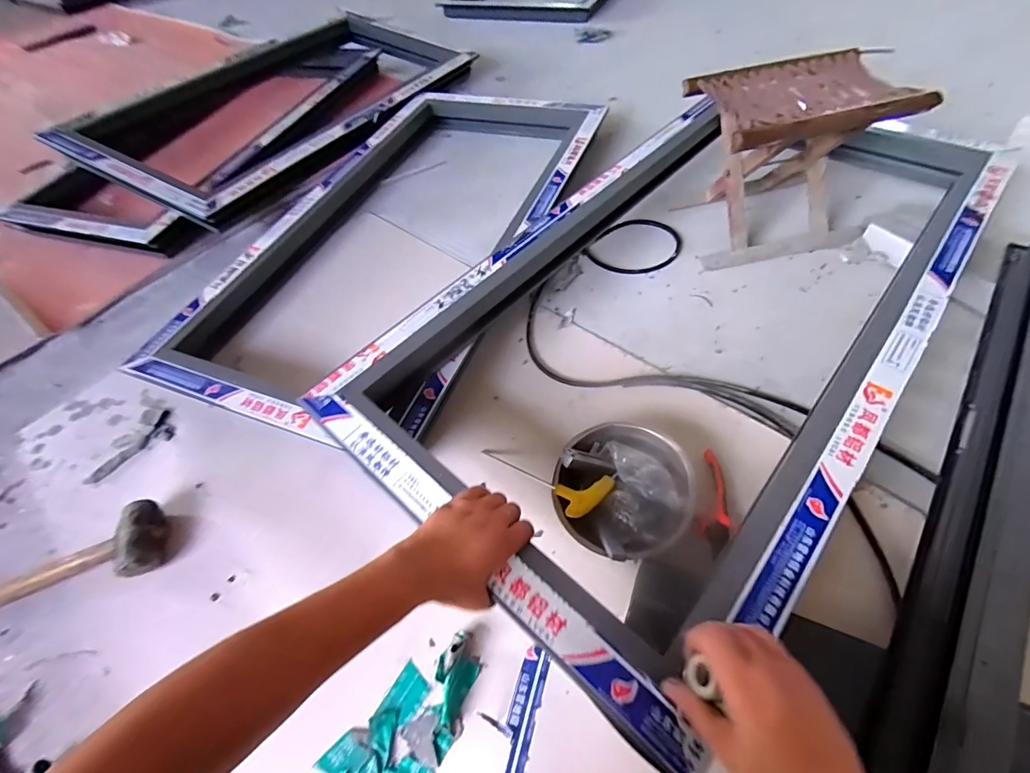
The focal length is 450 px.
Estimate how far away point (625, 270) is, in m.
0.94
